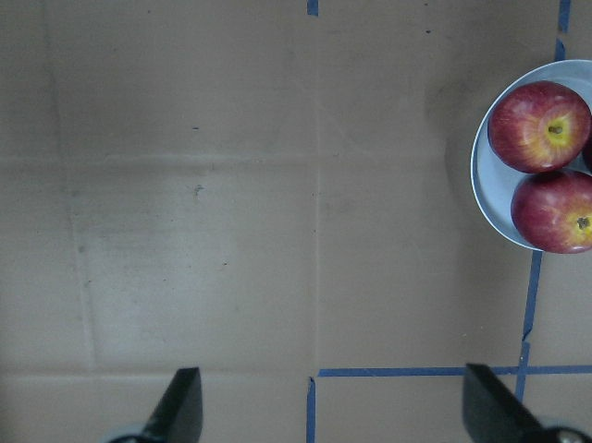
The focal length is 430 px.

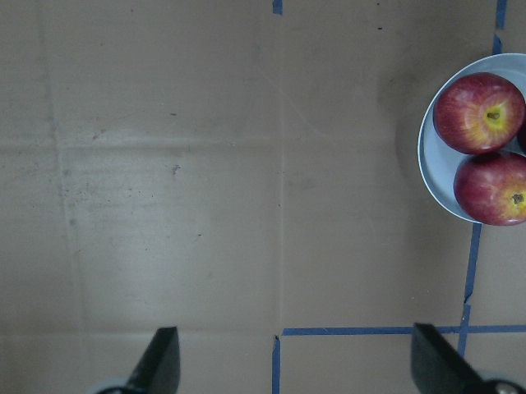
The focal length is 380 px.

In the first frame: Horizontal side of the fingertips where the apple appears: right
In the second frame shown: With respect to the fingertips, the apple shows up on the right side of the frame.
